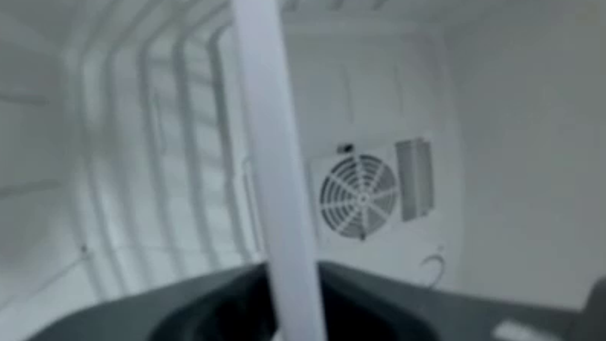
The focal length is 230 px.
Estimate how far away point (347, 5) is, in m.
0.177
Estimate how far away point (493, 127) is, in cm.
17.2
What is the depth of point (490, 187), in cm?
18.2
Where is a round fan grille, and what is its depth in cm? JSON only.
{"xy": [359, 193], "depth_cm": 21.1}
